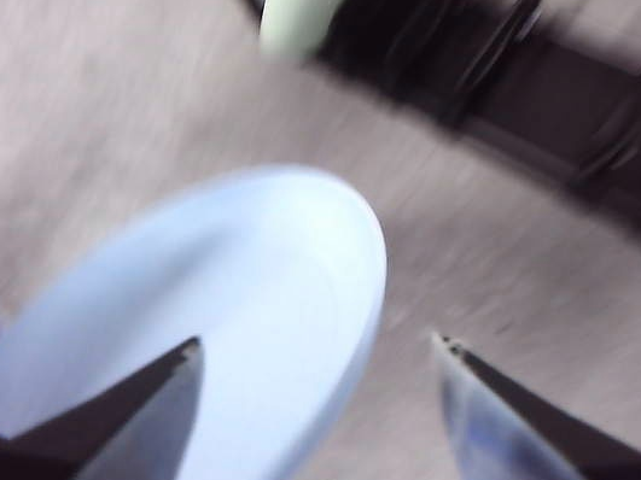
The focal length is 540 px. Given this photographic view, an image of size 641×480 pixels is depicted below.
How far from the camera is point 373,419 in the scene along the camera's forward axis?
40.0 centimetres

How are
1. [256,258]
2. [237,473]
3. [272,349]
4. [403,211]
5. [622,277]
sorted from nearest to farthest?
[237,473]
[272,349]
[256,258]
[622,277]
[403,211]

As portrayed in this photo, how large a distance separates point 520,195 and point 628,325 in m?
0.118

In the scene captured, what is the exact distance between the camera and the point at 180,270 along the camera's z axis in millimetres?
308

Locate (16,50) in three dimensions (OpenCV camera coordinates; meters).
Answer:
(-0.356, -0.223, 0.648)

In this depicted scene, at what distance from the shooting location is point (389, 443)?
39.2 cm

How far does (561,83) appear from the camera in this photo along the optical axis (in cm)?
42.6

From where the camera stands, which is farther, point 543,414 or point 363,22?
point 363,22

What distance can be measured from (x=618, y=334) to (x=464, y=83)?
202 millimetres

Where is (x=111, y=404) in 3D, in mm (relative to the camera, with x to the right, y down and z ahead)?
(-35, 28, 93)

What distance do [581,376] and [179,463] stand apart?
0.329m

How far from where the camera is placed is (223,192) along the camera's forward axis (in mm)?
313

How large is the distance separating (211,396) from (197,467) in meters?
0.039

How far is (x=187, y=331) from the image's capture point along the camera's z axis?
293 millimetres

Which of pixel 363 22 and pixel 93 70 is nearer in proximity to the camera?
pixel 363 22

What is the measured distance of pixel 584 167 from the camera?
39.3 cm

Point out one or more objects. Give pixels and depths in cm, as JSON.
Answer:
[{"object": "green plate", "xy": [301, 0], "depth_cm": 37.2}]

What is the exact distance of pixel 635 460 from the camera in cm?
8.0
